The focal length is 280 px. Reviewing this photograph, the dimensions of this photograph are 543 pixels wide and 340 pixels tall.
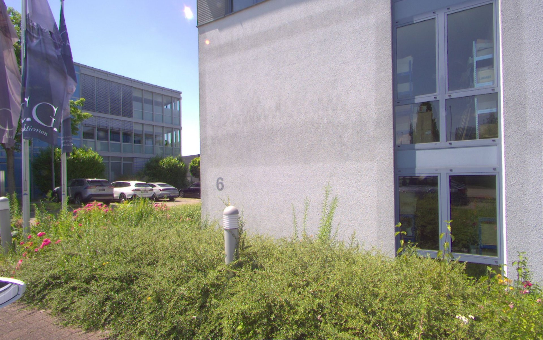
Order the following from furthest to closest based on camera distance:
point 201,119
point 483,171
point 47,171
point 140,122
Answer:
point 140,122, point 47,171, point 201,119, point 483,171

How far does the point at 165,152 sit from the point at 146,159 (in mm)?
2405

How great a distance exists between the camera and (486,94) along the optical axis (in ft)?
17.8

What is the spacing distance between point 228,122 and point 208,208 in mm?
2658

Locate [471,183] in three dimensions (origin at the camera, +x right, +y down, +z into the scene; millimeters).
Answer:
(6838, 263, 9495)

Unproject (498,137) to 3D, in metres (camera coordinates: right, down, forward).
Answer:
(4.40, -0.70, 5.39)

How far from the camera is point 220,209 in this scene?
855cm

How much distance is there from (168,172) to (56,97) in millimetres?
22966

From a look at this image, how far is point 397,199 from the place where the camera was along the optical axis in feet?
20.3

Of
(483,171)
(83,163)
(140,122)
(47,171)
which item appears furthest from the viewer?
(140,122)

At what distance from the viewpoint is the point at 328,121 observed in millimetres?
6815

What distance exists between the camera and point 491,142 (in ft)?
17.6

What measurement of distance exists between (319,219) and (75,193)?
16.5 m

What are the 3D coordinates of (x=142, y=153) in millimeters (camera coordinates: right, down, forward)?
(-14142, -2283, 30447)

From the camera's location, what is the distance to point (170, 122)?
3315cm

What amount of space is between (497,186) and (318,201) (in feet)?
12.9

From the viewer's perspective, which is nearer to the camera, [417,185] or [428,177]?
[428,177]

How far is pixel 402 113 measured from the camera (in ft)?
21.5

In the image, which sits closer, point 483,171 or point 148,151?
point 483,171

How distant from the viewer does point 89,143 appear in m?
26.2

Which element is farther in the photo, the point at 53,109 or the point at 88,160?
the point at 88,160

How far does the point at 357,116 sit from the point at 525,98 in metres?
2.96

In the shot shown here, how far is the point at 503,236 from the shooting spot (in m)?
5.29
